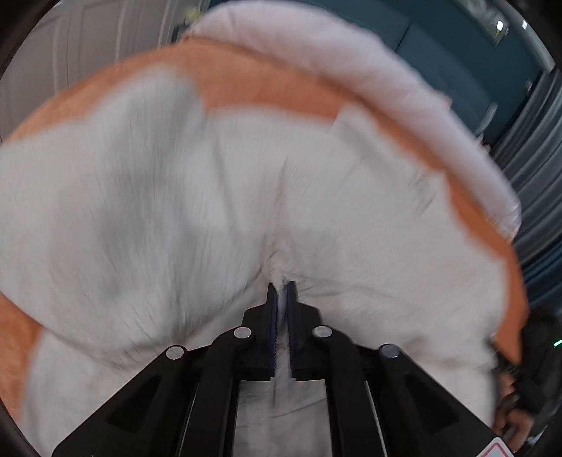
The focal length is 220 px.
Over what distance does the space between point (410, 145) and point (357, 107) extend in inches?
6.95

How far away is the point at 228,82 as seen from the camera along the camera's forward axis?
30.0cm

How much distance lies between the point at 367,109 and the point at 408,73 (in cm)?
19.5

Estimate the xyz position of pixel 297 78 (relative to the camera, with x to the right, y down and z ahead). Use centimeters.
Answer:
(3.8, -39.3, 43.7)

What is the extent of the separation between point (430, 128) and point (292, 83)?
16.85 inches

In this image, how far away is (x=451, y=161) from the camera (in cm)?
51.1

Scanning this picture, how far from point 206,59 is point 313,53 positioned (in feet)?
0.984

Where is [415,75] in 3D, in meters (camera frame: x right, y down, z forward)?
(0.416, -0.505, 0.439)

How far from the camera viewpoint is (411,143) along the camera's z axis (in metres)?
0.495

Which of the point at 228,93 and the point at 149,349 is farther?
the point at 228,93

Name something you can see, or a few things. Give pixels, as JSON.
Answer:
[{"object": "white garment", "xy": [158, 210]}]

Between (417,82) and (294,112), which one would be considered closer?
(294,112)

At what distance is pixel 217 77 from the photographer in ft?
0.986

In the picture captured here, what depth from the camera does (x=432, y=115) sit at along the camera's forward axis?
1.494 ft

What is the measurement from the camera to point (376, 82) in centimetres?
45.8

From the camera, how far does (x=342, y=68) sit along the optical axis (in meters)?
0.458

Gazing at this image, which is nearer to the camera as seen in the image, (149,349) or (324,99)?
(149,349)

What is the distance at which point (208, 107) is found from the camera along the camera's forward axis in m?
0.237
